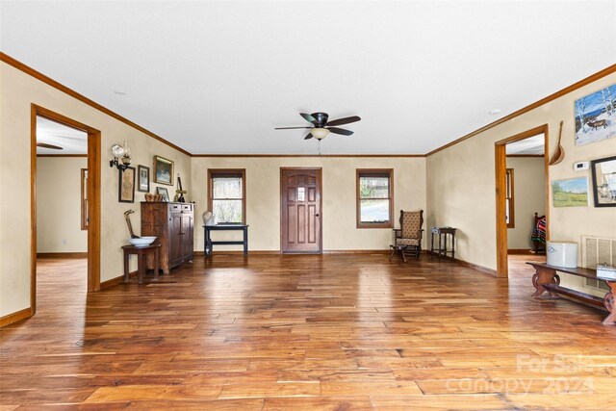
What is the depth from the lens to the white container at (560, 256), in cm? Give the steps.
Edges: (546, 252), (578, 252)
Real size across the line of sight ≈ 35.7 cm
Size in pixels = 578 - 546 = 32 px
Focal length ≈ 310 px
Distance = focal length * real size / size in pixels = 310 * 35.7 / 32 = 345.8 cm
